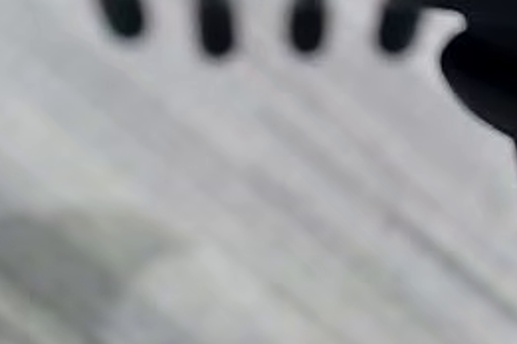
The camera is 28.0 centimetres above the floor.
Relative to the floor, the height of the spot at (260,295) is 0.0 centimetres.
